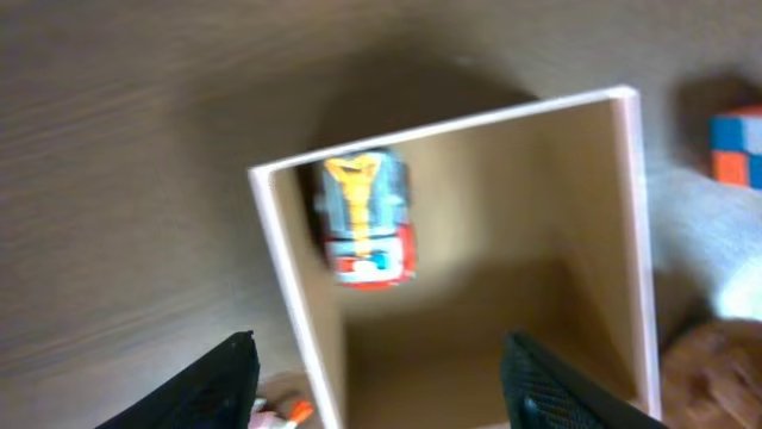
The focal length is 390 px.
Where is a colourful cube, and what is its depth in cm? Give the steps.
Position in the image: (736, 125)
Edge pixels: (736, 111), (736, 185)
Size in pixels = 185 - 111 = 74 px
True size ≈ 5.2 cm
Distance = focal length * true size / size in pixels = 390 * 5.2 / 74 = 27.4 cm
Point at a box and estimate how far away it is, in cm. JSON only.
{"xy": [528, 190], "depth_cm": 29.3}
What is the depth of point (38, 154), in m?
0.297
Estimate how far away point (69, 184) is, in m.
0.302
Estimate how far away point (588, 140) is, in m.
0.224
